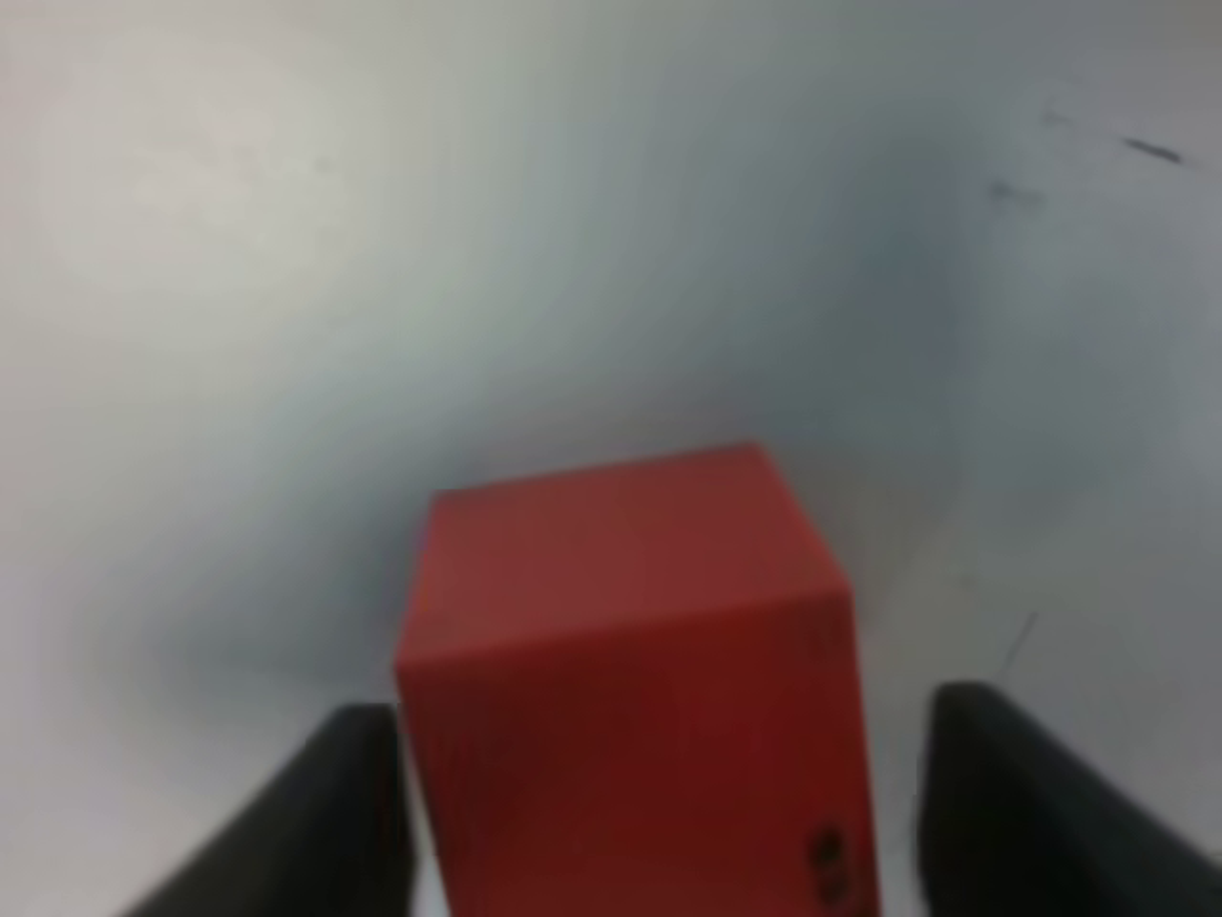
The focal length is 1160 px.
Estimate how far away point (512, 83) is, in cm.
12.0
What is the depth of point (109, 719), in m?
0.137
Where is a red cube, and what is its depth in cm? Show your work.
Location: (632, 658)
Edges: (407, 718), (858, 676)
Span in pixels = sqrt((858 - 407)^2 + (718 - 676)^2) = 453 px
True span: about 3.9 cm
Depth = focal length * true span / span in pixels = 1160 * 3.9 / 453 = 10.0 cm
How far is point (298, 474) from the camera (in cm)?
13.1
